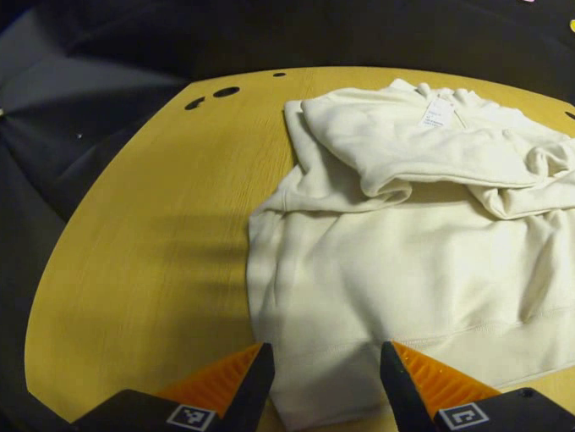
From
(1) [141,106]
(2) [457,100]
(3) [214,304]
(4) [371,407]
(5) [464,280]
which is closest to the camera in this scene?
(4) [371,407]

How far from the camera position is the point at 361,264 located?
0.18m

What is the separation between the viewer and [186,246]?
0.23 m

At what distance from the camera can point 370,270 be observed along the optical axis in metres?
0.18

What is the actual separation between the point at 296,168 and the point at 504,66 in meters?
0.62

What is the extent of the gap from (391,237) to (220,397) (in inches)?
6.57

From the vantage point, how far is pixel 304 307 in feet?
0.56

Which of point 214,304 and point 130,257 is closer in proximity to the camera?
point 214,304

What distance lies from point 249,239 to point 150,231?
0.376 ft

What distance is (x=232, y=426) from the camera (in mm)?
61

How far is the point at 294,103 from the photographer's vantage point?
1.209 ft

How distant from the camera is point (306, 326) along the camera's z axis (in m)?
0.16

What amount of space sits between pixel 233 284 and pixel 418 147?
0.733ft

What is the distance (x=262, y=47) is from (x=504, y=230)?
56.8 cm

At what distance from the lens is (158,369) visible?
15.6cm

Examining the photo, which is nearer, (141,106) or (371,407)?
(371,407)

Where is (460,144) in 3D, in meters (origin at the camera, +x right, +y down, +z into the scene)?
(0.177, -0.089, 0.233)

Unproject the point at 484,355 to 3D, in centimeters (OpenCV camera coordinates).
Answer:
(12.6, 10.3, 11.9)

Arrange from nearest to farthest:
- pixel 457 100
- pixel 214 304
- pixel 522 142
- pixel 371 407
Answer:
pixel 371 407, pixel 214 304, pixel 522 142, pixel 457 100

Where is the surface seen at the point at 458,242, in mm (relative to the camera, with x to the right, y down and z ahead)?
(127, 22, 172)

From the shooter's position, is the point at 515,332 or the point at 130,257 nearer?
the point at 515,332

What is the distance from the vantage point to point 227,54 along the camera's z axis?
0.48 m

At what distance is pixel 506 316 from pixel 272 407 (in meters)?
0.18
